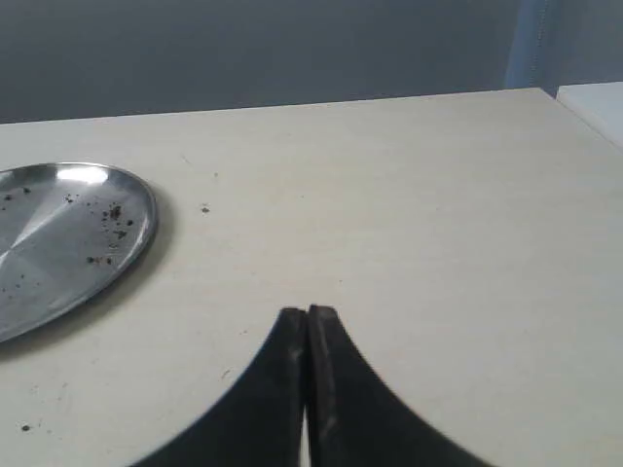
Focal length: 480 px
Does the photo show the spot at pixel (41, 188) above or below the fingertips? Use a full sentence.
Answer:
The spot at pixel (41, 188) appears above the fingertips in the photo.
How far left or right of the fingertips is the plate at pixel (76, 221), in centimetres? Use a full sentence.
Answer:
The lateral move that lines the hand up with the plate at pixel (76, 221) is 22 centimetres to the left.
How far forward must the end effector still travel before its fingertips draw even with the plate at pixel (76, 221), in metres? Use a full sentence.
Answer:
Counting only the direction the gripper points, the plate at pixel (76, 221) is ahead of the jaw tips by 0.32 metres.
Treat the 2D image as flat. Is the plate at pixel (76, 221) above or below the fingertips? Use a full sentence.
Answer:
The plate at pixel (76, 221) appears above the fingertips in the 2D image.
